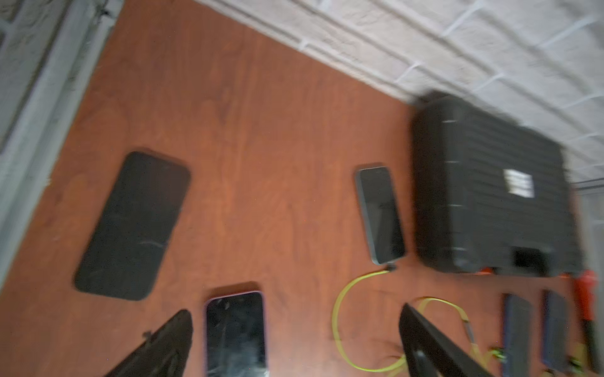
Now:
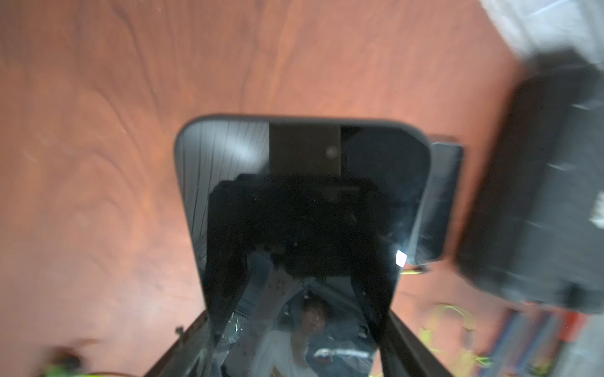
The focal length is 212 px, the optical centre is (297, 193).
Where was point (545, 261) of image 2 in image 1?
[479, 232]
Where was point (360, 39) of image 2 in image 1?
[288, 124]
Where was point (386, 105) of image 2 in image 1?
[318, 156]
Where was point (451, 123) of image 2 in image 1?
[373, 155]
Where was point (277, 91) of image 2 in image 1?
[241, 166]
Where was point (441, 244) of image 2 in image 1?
[402, 244]
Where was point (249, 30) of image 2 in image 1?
[217, 138]
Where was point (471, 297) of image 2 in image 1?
[454, 288]
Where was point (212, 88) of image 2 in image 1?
[199, 175]
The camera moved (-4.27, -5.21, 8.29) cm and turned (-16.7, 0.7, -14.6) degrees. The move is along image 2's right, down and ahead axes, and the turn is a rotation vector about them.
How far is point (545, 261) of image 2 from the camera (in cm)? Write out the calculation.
Same point in image 1: (479, 232)
Lens distortion: small
Corrected for the turn = (479, 232) rotated by (16.7, -0.7, 14.6) degrees = (460, 212)
Parallax in x = 460 − 545 = -85 px
Pixels from centre = 460 − 297 = 163 px
Depth = (focal length × move right − pixels from centre × move ahead) ÷ parallax = (212 × (-4.27) − 163 × 8.29) ÷ (-85) = (-905.24 − 1351.27) ÷ (-85) = -2256.51 ÷ (-85) = 26.5 cm
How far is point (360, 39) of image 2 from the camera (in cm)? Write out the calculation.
Same point in image 1: (288, 124)
Lens distortion: small, but non-square pixels can throw off triangulation
Depth by eye ≈ 21.3 cm
